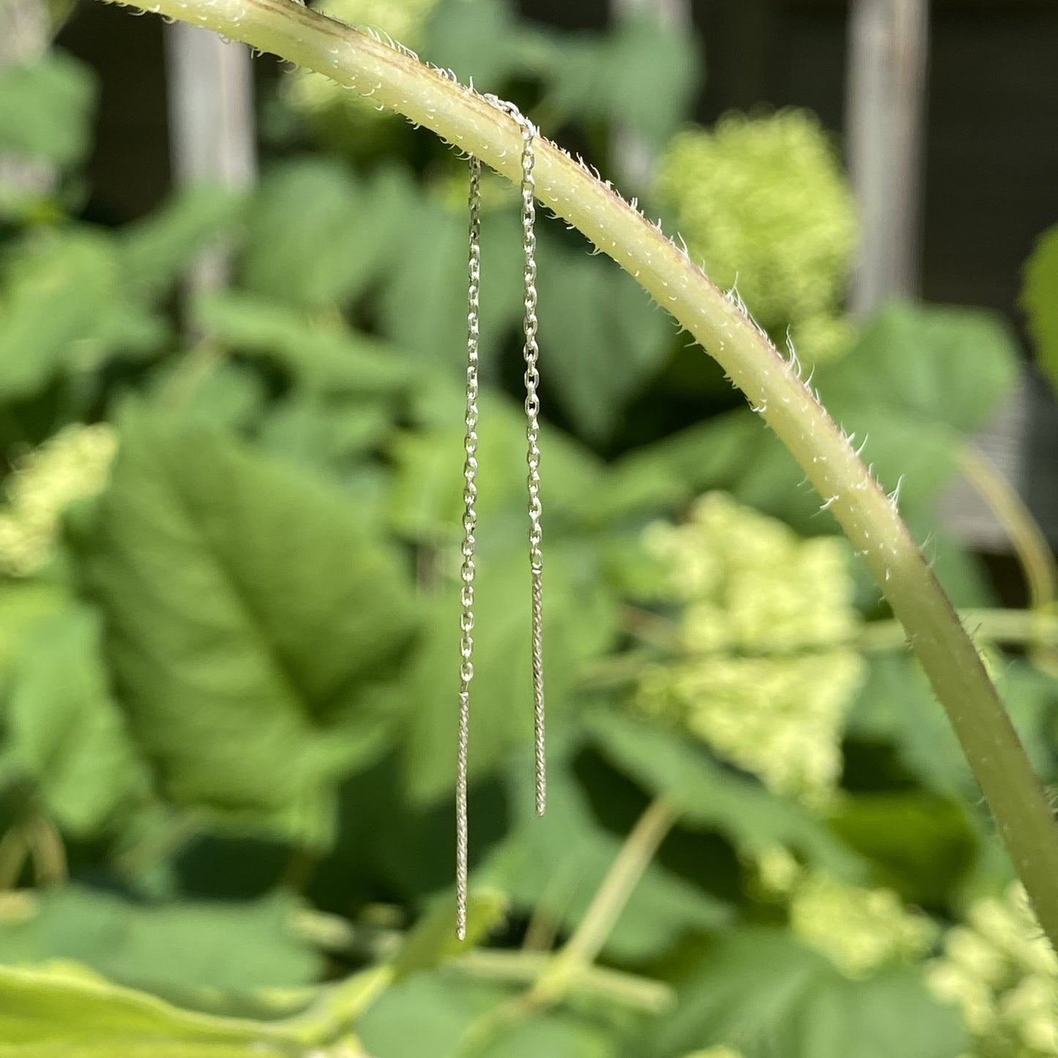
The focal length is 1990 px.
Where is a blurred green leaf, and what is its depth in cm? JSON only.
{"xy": [244, 623], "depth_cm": 47.1}
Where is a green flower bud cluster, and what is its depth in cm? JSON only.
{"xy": [758, 643], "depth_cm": 51.5}
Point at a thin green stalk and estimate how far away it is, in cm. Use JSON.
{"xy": [605, 903], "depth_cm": 46.5}
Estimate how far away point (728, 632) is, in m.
0.53
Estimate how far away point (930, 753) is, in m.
0.55
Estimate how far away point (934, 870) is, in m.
0.49
